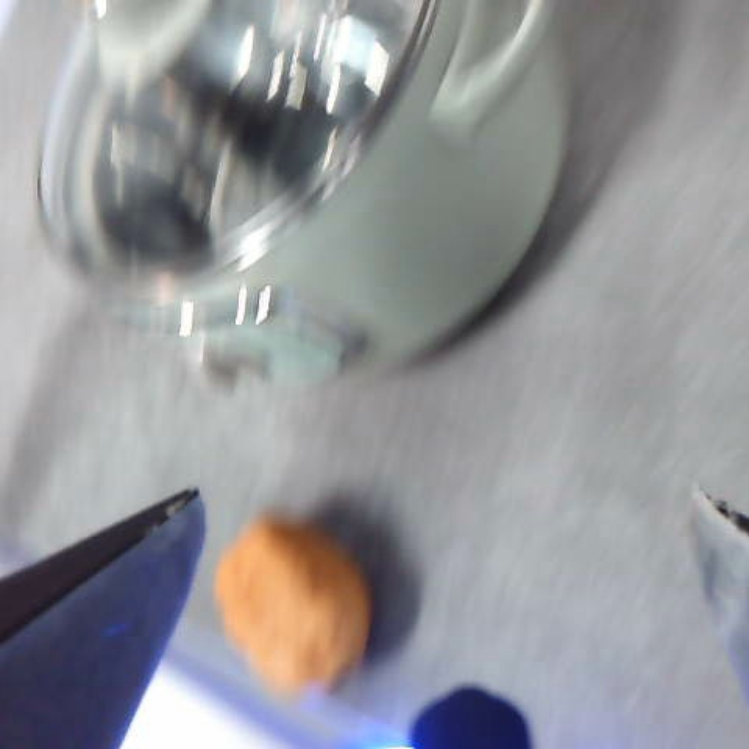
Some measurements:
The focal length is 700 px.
Does the end effector need a leftward or rightward shift to align with the potato seen at (294, 599)?
=> Left
Report the distance the potato seen at (294, 599) lies ahead of the fingertips along the gripper's heading. I need it in meters.
=> Around 0.152 m
How much up-down offset separates the potato seen at (294, 599) from the TCP's approach line in the tool frame? I need it in meters.
=> 0.136 m down
